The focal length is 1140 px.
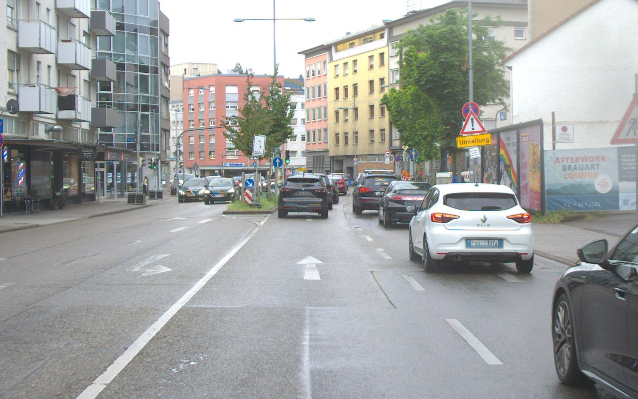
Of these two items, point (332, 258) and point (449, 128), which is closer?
point (332, 258)

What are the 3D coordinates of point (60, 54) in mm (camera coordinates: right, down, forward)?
(-11986, -6560, 53358)

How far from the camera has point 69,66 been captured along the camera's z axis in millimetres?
58848

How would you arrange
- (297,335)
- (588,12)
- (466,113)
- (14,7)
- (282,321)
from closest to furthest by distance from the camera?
(297,335) < (282,321) < (466,113) < (14,7) < (588,12)

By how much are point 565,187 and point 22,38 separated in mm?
26765

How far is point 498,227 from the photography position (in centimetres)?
1752

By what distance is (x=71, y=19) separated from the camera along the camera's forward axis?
195 feet

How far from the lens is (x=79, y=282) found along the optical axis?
16.3m

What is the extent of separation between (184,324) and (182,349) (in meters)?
1.63

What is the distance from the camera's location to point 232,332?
11.1 m

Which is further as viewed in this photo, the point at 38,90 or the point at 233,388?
the point at 38,90

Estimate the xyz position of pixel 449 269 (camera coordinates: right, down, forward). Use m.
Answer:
(2.07, 1.15, 17.77)

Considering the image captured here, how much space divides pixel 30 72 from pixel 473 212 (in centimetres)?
3761

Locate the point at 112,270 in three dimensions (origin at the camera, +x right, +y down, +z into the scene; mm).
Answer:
(-3274, 1186, 18208)

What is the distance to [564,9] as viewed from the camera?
209 feet

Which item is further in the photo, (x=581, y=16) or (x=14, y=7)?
(x=581, y=16)

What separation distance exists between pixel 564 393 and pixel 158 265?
1172 cm

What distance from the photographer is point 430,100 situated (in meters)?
47.8

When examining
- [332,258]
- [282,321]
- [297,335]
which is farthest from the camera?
[332,258]

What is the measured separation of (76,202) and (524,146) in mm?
26925

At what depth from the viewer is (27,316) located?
40.3 feet

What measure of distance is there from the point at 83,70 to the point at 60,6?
6.11 meters

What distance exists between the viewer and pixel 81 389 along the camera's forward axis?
26.6 ft
